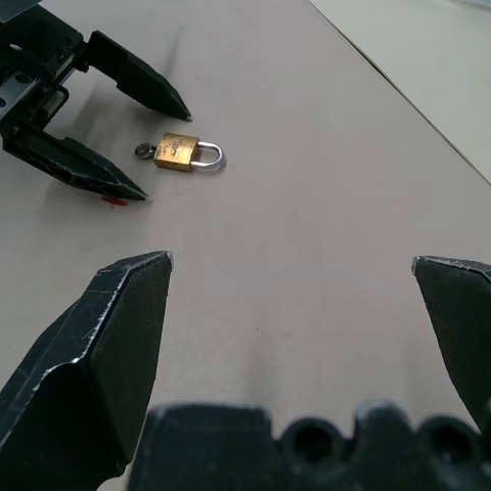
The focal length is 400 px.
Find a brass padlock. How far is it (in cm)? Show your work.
Pixel: (177, 152)
Edges: (139, 145), (224, 160)
Size in pixels = sqrt((224 - 139)**2 + (160 - 145)**2) = 86 px
True size ~ 5.6 cm
Depth = focal length * true size / size in pixels = 400 * 5.6 / 86 = 26.0 cm
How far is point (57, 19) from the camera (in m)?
0.23
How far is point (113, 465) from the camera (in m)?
0.07
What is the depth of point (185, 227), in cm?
22.9
